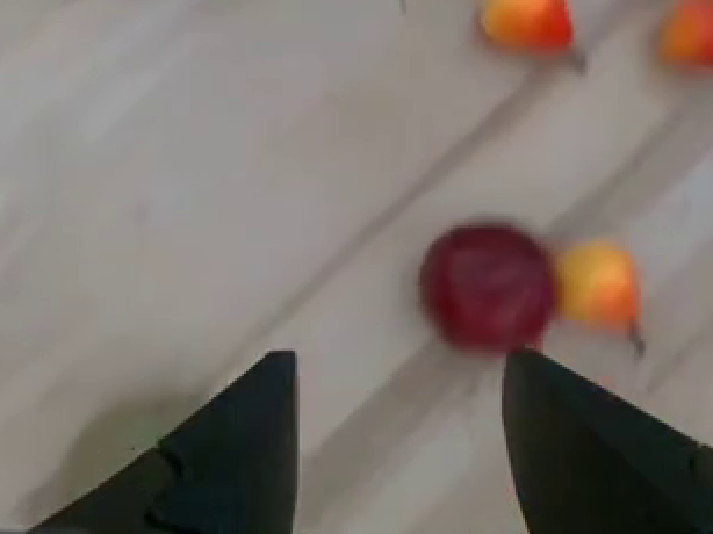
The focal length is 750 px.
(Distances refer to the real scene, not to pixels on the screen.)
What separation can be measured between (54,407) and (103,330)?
0.03m

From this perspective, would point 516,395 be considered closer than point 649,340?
Yes

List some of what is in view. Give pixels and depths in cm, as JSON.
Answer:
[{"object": "dark red ball", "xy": [488, 286], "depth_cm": 25.1}, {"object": "tiny orange-red fruit", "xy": [600, 286], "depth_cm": 27.4}]

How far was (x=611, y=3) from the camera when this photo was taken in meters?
0.30

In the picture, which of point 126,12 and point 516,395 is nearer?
point 516,395

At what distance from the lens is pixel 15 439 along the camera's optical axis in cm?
27.9

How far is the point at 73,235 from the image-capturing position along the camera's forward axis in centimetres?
28.3

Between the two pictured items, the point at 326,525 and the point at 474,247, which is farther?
the point at 326,525

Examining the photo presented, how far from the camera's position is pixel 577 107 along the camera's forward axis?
0.30 m

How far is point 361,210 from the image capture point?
29.0 cm

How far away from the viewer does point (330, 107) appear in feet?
0.95

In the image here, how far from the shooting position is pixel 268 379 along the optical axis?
9.4cm

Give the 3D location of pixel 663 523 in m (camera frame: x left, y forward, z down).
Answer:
(-0.026, 0.065, 0.022)

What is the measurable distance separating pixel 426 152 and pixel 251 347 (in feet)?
0.33

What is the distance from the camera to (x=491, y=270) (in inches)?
9.93

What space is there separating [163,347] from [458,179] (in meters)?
0.13

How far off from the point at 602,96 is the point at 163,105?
0.565 ft

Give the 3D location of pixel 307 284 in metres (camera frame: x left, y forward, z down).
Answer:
(0.019, 0.288, 0.006)
